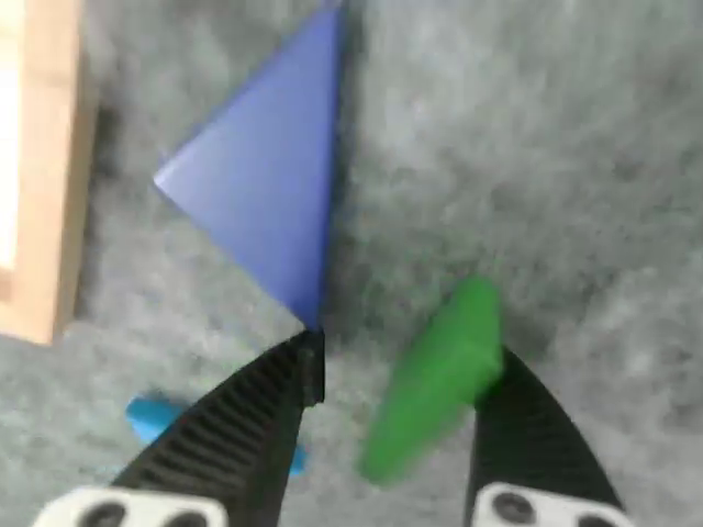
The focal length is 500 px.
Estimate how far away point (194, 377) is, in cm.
12.6
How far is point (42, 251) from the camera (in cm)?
10.1
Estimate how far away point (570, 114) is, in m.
0.092
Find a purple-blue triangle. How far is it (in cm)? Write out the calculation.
Location: (249, 180)
Endpoints: (174, 154), (333, 168)
Size in pixels = √((333 − 174)² + (168 − 154)²) = 160 px
Real size ≈ 2.9 cm
Distance = focal length × real size / size in pixels = 500 × 2.9 / 160 = 9.1 cm
